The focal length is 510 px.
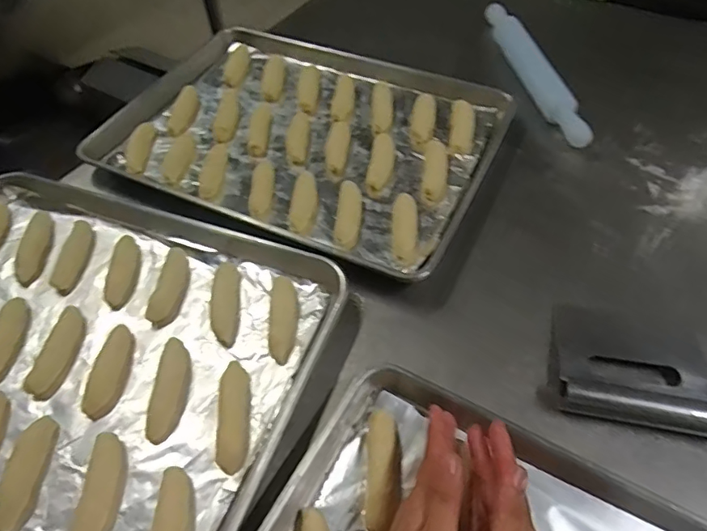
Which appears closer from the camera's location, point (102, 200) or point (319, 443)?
point (319, 443)

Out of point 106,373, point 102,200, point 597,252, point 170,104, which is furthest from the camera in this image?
point 170,104

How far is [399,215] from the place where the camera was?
1.790 feet

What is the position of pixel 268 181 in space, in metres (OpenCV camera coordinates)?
(-0.097, -0.097, 0.592)

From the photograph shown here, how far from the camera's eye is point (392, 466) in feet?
1.268

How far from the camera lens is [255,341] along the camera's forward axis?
1.548 feet

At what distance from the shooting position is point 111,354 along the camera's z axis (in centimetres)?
46.2

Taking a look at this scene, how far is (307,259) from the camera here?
0.520 metres

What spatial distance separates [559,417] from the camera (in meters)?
0.425

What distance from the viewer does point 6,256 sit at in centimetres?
55.0

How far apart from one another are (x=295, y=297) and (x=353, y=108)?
301 mm

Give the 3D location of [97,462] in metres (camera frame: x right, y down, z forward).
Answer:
(-0.196, 0.150, 0.392)

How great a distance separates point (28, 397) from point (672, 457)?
533 mm

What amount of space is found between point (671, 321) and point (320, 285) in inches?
12.88

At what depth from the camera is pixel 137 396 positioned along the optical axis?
45.5 centimetres

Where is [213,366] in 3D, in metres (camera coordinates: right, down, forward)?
(-0.125, 0.090, 0.459)

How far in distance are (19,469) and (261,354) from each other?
0.205 meters

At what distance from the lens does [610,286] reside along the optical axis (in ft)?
1.640

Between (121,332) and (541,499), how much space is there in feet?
1.257

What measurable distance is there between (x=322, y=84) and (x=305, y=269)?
31.1 centimetres

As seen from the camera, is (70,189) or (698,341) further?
(70,189)

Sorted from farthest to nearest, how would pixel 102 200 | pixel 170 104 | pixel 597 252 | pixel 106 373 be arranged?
pixel 170 104 → pixel 102 200 → pixel 597 252 → pixel 106 373

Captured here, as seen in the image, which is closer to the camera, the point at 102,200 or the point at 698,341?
the point at 698,341
